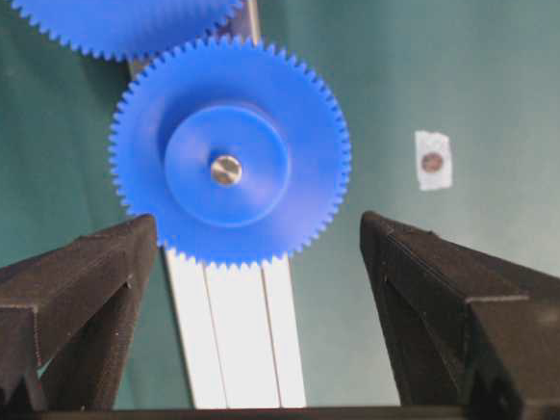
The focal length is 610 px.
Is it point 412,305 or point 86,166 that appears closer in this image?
point 412,305

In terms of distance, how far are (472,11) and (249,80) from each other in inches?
6.18

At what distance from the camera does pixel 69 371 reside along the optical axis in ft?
0.422

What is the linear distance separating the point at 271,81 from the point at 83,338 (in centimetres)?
10.9

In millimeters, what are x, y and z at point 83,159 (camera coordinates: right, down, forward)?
(-109, -28, 338)

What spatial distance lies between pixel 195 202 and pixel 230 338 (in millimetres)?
179

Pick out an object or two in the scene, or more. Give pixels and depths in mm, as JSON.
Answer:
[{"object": "larger blue gear", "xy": [125, 13], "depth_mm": 264}, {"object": "small gear", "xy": [231, 152], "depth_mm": 200}, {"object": "shaft", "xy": [227, 170], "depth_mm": 200}]

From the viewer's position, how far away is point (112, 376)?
0.443 ft

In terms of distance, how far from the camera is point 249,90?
20.5cm

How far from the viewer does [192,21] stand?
0.864 feet

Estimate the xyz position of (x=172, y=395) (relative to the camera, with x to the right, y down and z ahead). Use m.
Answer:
(-0.069, 0.119, 0.393)

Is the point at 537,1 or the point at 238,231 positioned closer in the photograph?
the point at 238,231

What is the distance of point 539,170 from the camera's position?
336 millimetres

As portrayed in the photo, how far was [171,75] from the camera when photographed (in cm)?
20.6

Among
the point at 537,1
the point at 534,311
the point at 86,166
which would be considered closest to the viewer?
the point at 534,311

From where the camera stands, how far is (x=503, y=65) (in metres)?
0.315

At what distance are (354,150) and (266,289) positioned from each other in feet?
0.308

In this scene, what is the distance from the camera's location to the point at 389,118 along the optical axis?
1.072 feet
